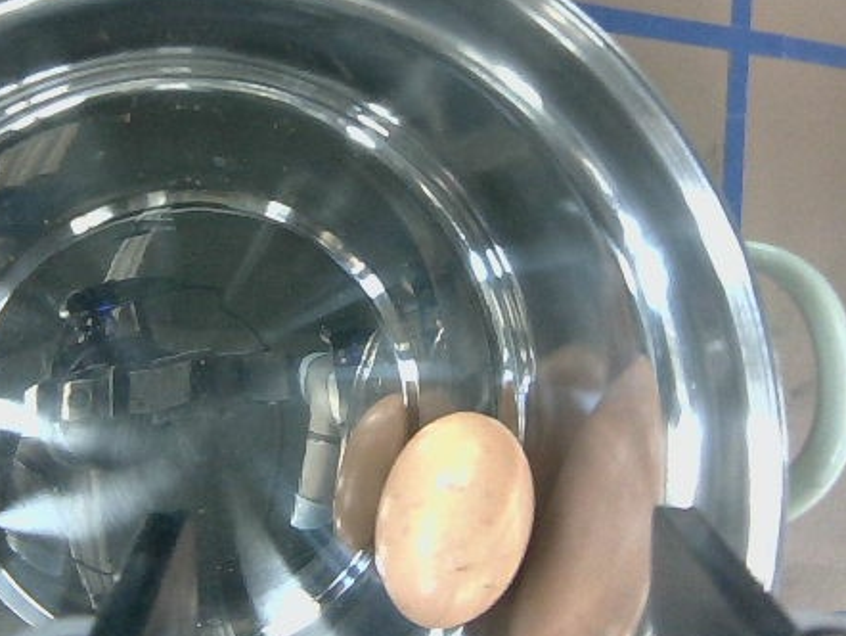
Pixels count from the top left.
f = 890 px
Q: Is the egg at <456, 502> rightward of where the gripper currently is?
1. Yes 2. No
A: 1
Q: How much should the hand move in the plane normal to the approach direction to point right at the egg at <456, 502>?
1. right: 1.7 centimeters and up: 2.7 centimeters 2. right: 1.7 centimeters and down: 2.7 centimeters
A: 2
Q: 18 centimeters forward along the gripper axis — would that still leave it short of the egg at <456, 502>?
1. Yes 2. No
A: 2
